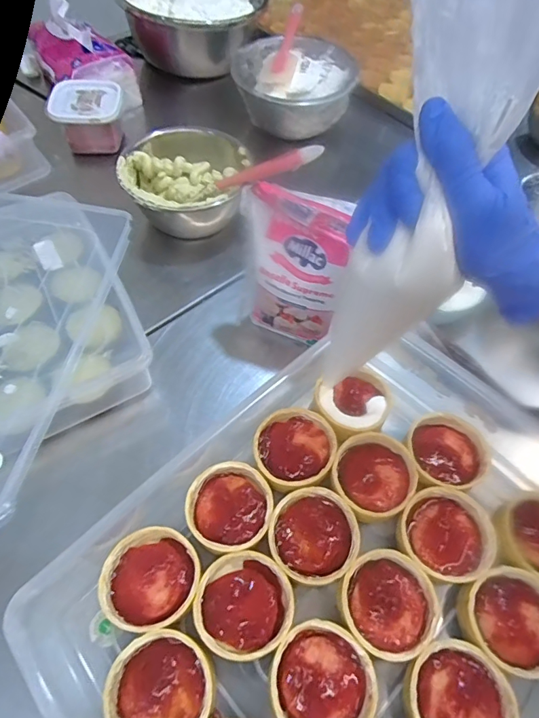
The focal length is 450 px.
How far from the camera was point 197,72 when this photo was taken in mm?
841

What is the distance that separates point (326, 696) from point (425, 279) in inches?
10.65

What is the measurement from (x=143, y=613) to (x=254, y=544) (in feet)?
0.29

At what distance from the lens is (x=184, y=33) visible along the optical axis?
2.517ft

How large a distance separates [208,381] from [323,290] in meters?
0.18

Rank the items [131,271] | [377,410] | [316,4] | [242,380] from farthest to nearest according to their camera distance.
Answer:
[316,4] → [131,271] → [242,380] → [377,410]

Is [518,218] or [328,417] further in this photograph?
[328,417]

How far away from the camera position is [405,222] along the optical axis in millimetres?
248

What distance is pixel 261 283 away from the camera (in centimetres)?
48.8

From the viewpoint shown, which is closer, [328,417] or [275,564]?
[275,564]

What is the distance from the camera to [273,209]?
17.53 inches

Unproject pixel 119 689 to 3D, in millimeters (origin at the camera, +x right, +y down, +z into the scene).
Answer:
(-97, 213, 292)

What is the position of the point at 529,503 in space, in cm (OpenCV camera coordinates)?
(21.1, 11.7, 36.6)

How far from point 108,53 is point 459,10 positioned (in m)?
0.71

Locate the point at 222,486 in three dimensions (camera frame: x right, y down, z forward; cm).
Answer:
(-3.8, 10.3, 36.4)

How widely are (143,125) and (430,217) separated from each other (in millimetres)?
741

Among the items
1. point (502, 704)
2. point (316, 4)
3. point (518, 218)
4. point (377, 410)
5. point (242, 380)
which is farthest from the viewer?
point (316, 4)

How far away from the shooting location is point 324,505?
359 mm

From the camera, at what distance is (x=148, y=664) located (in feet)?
0.98

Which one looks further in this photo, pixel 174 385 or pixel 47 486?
pixel 174 385

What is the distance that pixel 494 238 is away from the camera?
236mm

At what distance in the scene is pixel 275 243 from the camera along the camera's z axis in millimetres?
459

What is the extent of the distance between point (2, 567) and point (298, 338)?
1.228 feet
